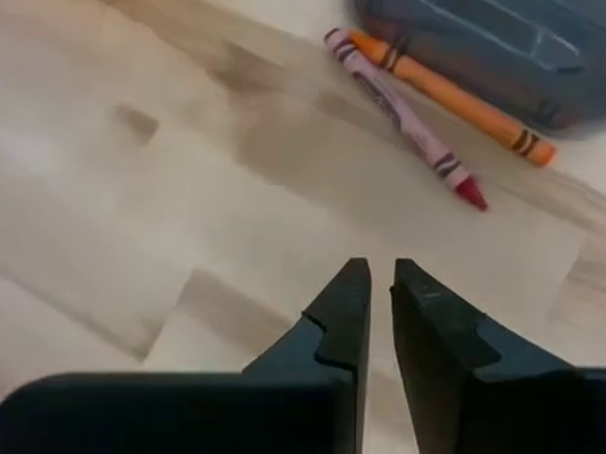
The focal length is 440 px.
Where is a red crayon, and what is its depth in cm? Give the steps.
Location: (440, 157)
Endpoints: (330, 33), (485, 209)
Apparent span = sqrt((485 - 330)^2 + (209 - 33)^2) = 235 px
Actual span ≈ 9.6 cm
Depth = focal length * actual span / apparent span = 440 * 9.6 / 235 = 18.0 cm
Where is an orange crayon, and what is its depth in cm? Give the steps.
Location: (500, 125)
Endpoints: (352, 31), (551, 159)
Apparent span = sqrt((551 - 352)^2 + (159 - 31)^2) = 237 px
Actual span ≈ 9.4 cm
Depth = focal length * actual span / apparent span = 440 * 9.4 / 237 = 17.5 cm
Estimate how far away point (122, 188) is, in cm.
18.3
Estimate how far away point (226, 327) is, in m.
0.173
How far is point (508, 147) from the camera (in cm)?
17.0
